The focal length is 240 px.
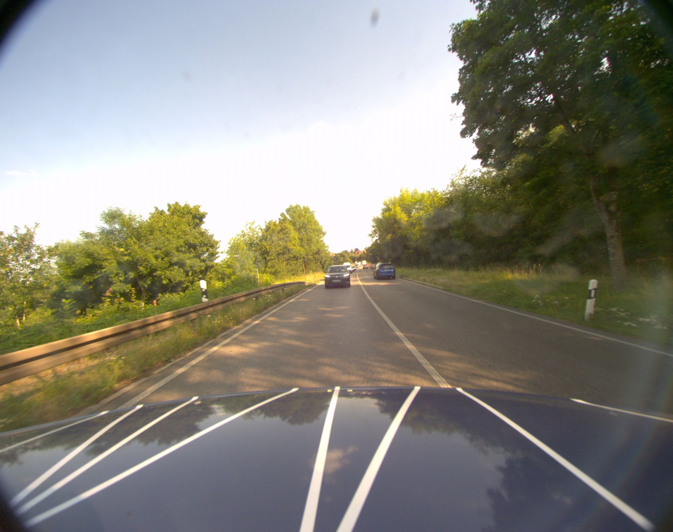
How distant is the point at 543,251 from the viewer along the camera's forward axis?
66.1ft

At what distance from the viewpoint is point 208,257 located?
65.6ft

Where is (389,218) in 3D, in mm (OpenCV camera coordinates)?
(9346, -9105, 42659)

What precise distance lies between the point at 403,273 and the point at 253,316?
74.6 feet

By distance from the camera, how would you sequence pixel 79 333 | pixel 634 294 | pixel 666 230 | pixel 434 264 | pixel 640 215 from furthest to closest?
pixel 434 264, pixel 640 215, pixel 666 230, pixel 634 294, pixel 79 333

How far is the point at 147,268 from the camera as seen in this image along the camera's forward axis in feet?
47.5

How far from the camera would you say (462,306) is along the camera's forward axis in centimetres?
895

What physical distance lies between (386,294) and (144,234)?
15.4 m

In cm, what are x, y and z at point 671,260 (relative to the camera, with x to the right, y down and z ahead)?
(1684, -43, 1192)

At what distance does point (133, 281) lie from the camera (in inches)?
635

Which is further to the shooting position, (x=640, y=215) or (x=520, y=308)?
(x=640, y=215)

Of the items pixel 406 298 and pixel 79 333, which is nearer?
pixel 79 333

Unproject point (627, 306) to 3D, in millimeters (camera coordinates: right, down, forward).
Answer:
(8102, 1051, 6615)

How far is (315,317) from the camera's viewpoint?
780 cm

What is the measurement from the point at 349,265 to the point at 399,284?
102 feet

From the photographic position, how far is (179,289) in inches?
934

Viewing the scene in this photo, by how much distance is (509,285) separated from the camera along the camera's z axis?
11187 millimetres

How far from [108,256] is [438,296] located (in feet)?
60.3

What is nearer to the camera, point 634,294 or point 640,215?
point 634,294

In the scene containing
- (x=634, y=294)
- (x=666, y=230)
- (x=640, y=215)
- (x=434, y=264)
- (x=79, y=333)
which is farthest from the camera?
(x=434, y=264)

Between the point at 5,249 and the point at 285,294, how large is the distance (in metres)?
20.7

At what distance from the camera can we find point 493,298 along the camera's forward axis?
31.6 ft

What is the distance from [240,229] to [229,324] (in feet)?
110
